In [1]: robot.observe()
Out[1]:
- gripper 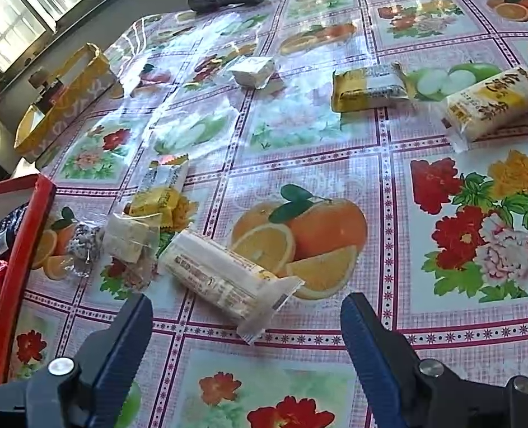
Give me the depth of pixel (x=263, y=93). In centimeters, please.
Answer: Roughly 30.8 centimeters from the viewpoint.
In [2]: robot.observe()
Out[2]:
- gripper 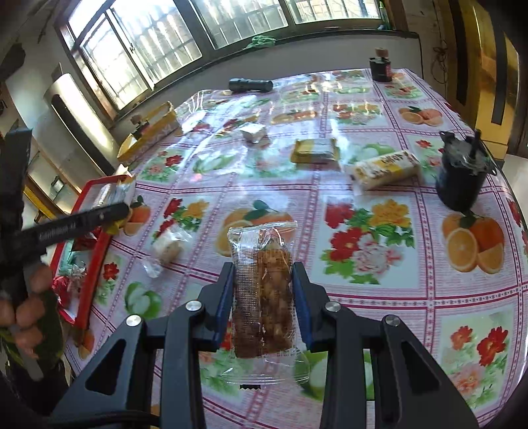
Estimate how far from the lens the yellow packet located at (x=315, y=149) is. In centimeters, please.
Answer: Depth: 24.1 centimeters.
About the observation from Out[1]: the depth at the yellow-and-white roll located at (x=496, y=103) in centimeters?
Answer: 17.0 centimeters, roughly.
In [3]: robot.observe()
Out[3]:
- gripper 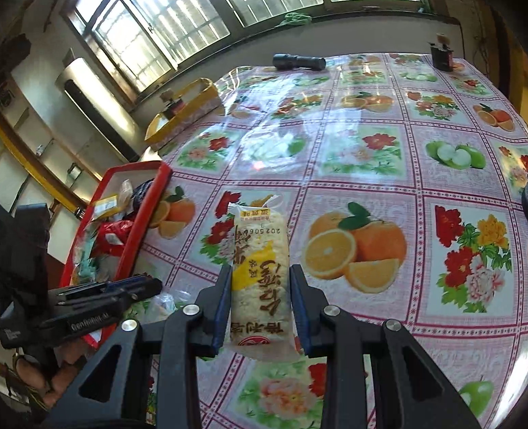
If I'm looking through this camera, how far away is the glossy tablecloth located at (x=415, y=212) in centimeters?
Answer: Roughly 15.0 centimeters.
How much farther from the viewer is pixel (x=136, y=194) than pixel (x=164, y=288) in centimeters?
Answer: by 5.7 centimeters
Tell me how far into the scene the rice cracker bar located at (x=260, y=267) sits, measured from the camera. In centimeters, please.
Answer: Estimated at 11.0 centimeters.
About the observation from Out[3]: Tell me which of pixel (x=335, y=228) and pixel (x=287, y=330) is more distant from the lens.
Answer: Pixel (x=335, y=228), it's more distant.
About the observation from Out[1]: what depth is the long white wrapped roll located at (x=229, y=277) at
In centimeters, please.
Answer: 18.7 centimeters or so.
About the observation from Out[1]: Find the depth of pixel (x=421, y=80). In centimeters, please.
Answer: Around 23.2 centimeters.
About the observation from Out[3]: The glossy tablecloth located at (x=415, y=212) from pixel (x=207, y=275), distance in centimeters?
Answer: approx 21.0 centimeters
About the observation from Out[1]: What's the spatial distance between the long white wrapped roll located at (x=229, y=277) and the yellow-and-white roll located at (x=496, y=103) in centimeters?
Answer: About 19.3 centimeters, straight-line.
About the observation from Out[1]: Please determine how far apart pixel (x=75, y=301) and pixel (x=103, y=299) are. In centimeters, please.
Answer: About 3.4 centimeters apart.
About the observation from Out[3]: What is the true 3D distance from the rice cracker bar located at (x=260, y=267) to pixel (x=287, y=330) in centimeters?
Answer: Approximately 3.7 centimeters.
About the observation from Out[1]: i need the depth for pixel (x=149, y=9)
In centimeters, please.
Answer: Its depth is about 116.5 centimeters.
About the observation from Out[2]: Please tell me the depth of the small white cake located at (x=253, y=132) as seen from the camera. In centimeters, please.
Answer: Somewhere near 31.4 centimeters.
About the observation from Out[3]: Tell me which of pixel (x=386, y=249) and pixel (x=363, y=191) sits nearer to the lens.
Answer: pixel (x=386, y=249)
